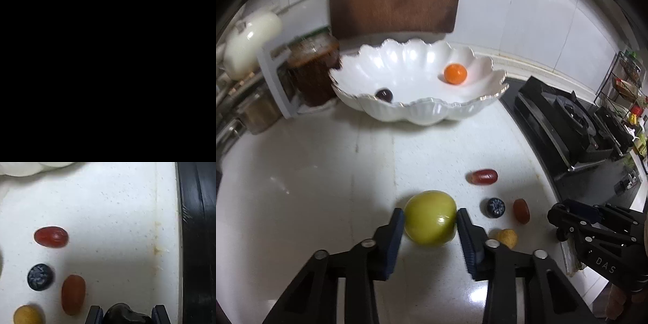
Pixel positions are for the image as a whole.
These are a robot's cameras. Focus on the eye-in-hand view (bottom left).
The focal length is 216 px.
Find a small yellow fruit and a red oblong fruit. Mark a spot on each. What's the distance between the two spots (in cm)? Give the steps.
Small yellow fruit: pixel (29, 320), depth ≈ 13.5 cm
Red oblong fruit: pixel (51, 237), depth ≈ 17.2 cm
Gap across the image ≈ 6.0 cm
Depth gap = 17.2 - 13.5 = 3.7 cm
Distance = √(gap across the image² + depth gap²) = √(6.0² + 3.7²) = 7.0 cm
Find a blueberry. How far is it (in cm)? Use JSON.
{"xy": [40, 277], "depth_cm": 15.6}
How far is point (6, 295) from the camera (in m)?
0.165
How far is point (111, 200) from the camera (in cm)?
19.8
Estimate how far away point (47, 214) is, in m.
0.204
